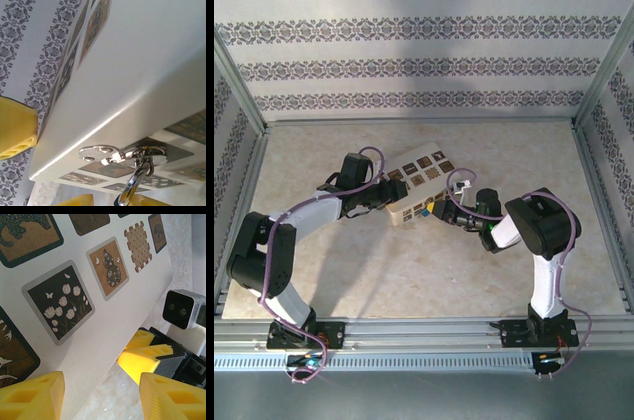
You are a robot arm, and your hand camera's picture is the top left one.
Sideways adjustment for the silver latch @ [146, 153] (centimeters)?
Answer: 1.3 cm to the right
